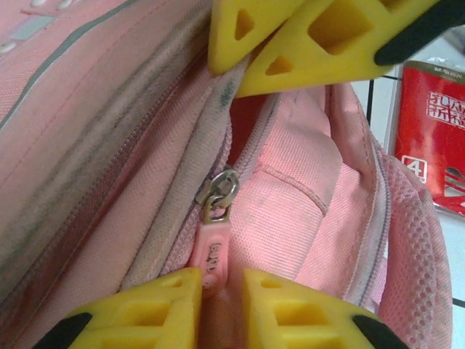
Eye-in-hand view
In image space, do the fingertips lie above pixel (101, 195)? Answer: no
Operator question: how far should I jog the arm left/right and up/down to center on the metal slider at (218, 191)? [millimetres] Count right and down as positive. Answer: -1, -30
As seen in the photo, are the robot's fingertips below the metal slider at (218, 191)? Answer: yes
